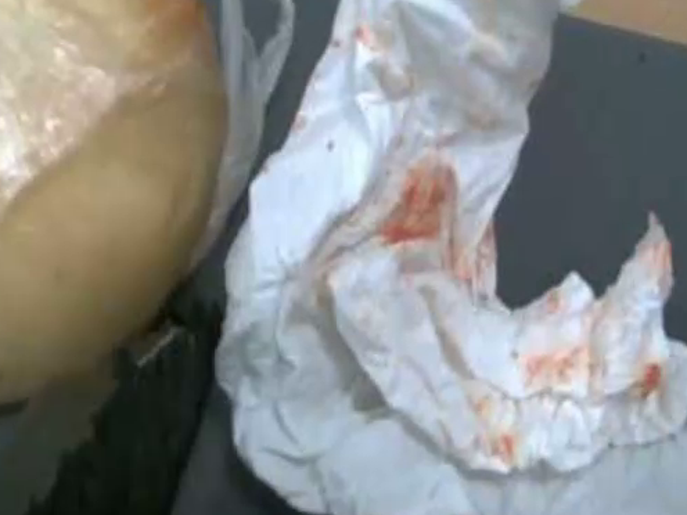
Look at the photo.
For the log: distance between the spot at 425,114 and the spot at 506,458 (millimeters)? 41
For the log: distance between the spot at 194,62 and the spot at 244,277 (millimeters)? 35
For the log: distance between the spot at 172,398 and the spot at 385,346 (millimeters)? 33
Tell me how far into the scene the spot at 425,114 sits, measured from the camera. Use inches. 4.1
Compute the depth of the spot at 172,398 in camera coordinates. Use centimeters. 10.5
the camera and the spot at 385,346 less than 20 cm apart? Yes
